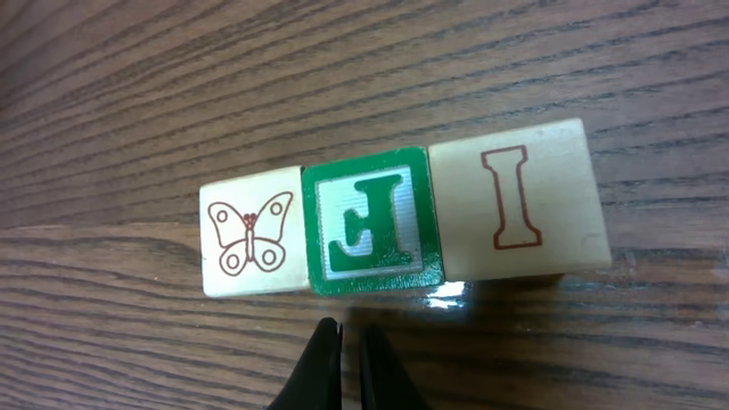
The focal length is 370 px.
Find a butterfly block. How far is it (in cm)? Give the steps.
Pixel: (252, 205)
Edges: (248, 176), (256, 291)
Span in pixels = √((256 − 248)² + (291 − 176)²) = 115 px
Real span ≈ 2.8 cm
Distance from the camera = focal length × real span ÷ span in pixels = 370 × 2.8 ÷ 115 = 9.0 cm
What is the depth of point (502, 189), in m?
0.073
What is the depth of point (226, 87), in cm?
13.7
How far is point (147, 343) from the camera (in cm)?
13.4
